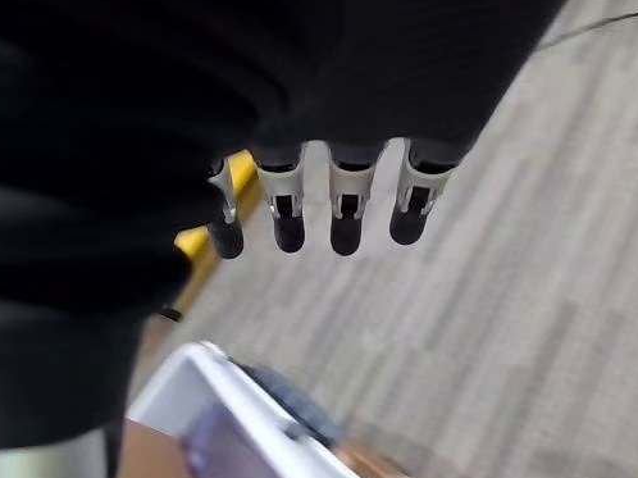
(1) Estimate the distance from the camera to the spot at (606,264). Answer in inches. Number only.
Solution: 27.1
(2) Estimate the distance from the camera to the spot at (636,341). Answer in inches. Number only.
Solution: 23.8
(3) Estimate the distance from the camera to the spot at (449,42). Answer in inches. Number only.
Solution: 3.0
(4) Estimate the distance from the camera to the spot at (559,435). Answer in inches. Number only.
Solution: 23.1
